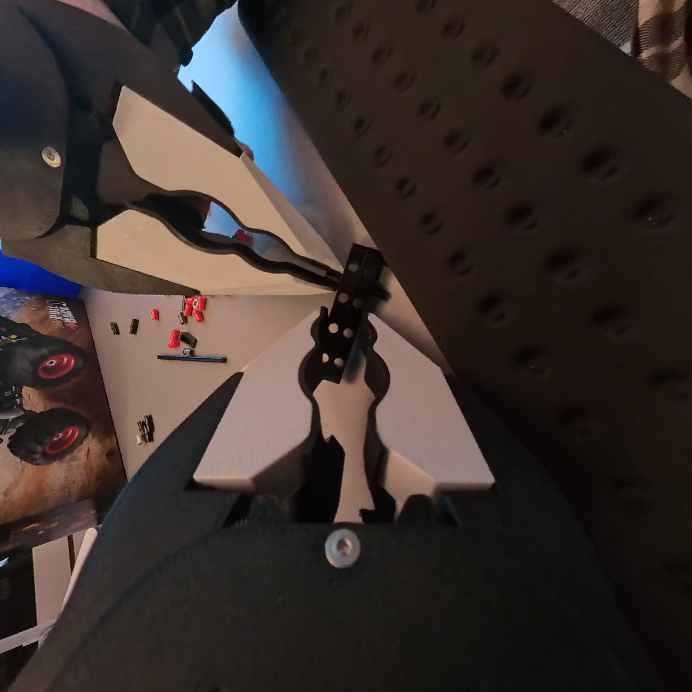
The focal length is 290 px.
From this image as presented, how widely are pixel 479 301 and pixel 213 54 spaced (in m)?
0.318

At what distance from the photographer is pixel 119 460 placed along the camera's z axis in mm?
295

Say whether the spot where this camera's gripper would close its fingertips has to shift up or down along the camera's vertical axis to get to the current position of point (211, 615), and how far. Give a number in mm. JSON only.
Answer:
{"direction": "down", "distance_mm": 54}

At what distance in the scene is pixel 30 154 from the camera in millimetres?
100

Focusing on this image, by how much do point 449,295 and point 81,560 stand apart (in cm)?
47.3

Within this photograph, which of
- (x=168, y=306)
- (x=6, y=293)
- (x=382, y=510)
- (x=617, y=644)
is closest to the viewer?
(x=617, y=644)

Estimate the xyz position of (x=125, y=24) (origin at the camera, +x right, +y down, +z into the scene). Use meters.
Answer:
(-0.107, -0.157, 0.141)

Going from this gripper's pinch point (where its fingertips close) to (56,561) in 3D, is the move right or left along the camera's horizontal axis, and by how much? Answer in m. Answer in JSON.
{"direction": "left", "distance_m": 0.379}

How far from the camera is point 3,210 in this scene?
0.106 metres

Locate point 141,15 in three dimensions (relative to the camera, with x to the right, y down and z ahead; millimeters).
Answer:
(-103, -167, 146)

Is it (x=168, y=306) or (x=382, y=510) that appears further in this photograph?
(x=168, y=306)

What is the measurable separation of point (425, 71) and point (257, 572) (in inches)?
7.01

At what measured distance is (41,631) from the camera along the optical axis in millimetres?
291

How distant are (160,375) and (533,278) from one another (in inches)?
11.47

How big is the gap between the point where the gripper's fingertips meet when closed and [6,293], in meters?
0.417

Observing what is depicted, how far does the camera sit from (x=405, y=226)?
0.412ft

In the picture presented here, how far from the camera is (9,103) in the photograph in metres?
0.094

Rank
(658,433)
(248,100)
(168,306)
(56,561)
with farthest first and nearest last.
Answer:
(56,561)
(168,306)
(248,100)
(658,433)

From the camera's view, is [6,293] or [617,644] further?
[6,293]

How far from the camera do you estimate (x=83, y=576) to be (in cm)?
4.9

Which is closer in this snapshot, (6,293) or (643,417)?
(643,417)

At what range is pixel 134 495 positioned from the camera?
0.199 ft

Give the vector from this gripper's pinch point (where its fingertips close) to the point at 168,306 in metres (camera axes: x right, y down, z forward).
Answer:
(-0.162, -0.020, 0.114)

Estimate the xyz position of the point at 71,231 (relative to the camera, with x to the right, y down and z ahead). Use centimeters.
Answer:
(-10.9, -4.6, 11.5)

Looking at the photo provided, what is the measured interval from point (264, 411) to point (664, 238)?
0.122m

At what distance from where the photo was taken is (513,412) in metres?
0.102

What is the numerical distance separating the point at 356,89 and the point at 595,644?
0.650ft
